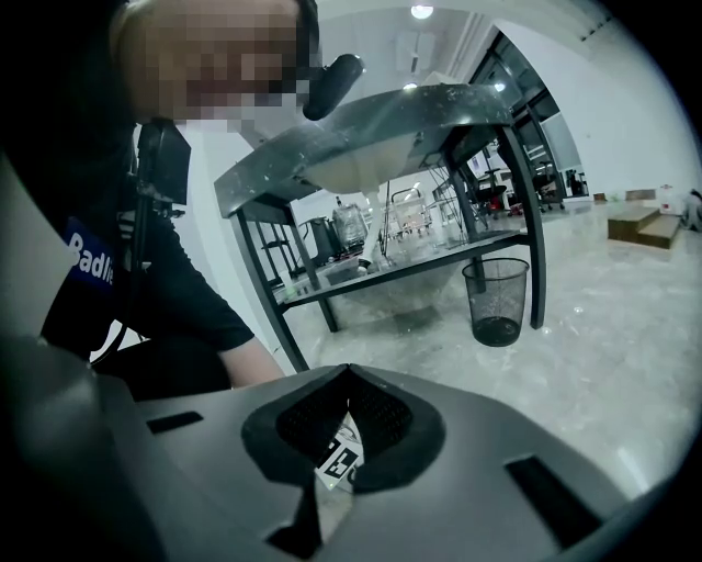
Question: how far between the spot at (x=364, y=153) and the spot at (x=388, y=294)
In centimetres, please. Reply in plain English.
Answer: It comes to 71.8 centimetres.

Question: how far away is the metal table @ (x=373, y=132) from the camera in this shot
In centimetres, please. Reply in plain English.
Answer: Roughly 34.1 centimetres.

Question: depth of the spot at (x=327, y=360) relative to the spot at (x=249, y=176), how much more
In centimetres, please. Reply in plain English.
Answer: I'd say 33.0 centimetres.

